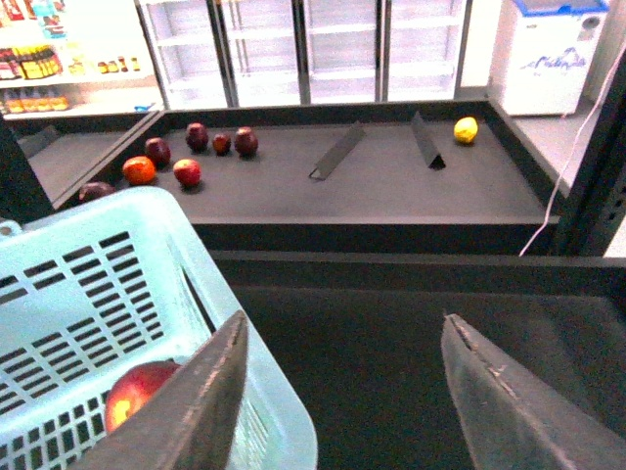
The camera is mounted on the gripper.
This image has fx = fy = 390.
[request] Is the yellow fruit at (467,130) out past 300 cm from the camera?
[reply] No.
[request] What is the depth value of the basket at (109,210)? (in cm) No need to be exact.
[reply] 33
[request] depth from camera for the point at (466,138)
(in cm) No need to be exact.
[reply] 115
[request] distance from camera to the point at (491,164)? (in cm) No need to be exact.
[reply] 104
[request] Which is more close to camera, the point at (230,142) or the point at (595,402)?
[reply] point at (595,402)
